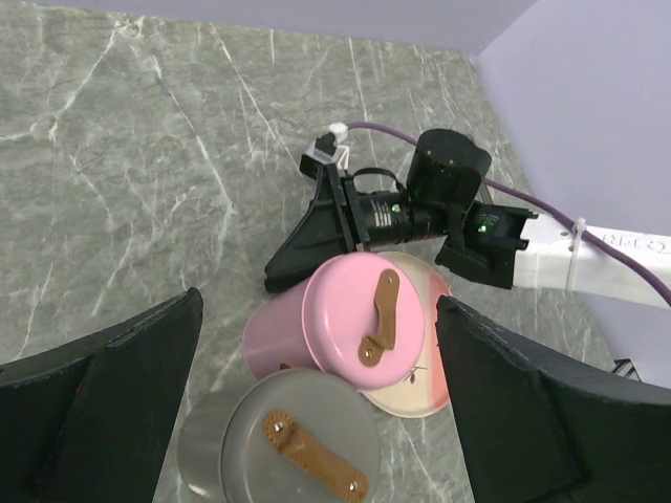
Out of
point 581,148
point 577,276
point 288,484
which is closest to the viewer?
point 288,484

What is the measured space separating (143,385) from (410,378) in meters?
0.44

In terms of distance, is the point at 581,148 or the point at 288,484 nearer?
the point at 288,484

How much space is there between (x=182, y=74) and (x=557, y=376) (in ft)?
1.73

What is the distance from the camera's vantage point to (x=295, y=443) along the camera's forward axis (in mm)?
244

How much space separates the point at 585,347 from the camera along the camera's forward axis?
74.1cm

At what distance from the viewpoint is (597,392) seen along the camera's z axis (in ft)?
0.21

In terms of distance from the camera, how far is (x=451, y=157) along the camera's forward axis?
368 mm

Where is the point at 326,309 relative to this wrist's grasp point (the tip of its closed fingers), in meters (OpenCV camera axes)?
(0.000, 0.022, 0.146)

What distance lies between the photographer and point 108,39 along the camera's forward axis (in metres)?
0.46

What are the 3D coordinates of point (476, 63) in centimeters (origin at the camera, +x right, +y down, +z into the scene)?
(31.7, -42.5, 90.8)

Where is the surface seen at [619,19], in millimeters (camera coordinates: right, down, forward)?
(489, -403, 697)

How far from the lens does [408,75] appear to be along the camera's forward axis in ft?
2.40

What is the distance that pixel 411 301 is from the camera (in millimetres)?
337

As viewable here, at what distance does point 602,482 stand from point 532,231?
369 millimetres

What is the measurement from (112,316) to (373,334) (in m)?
0.24

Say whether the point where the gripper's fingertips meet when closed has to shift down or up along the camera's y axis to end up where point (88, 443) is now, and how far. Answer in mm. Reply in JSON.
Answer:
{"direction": "down", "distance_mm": 21}

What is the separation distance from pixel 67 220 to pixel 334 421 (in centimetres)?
30.3

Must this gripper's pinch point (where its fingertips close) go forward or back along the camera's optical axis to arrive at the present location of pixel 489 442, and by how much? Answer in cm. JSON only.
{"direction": "back", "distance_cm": 5.1}

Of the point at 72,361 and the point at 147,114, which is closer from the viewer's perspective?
the point at 72,361

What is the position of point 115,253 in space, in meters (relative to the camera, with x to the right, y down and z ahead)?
(-0.207, -0.001, 0.387)

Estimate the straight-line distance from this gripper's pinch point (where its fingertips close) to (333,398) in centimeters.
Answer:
14.5

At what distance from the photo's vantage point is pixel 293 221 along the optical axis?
503mm

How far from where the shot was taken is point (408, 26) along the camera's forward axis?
72.0 centimetres

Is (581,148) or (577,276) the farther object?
(581,148)

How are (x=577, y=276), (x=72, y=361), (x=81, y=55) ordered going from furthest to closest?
(x=81, y=55)
(x=577, y=276)
(x=72, y=361)

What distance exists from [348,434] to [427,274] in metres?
0.34
